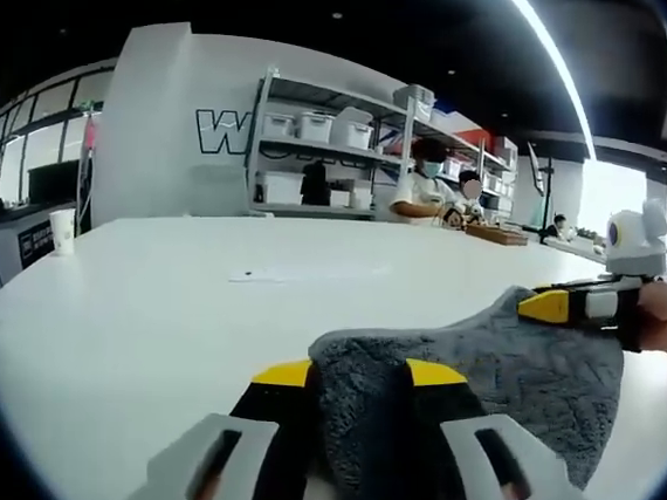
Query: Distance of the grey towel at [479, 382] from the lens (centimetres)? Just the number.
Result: 10.7
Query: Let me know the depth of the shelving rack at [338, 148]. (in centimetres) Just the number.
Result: 200.5
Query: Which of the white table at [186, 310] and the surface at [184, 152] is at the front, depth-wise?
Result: white table at [186, 310]
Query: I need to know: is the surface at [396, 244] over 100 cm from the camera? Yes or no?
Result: no
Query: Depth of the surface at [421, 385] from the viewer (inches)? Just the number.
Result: 3.2
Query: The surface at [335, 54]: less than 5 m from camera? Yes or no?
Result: yes
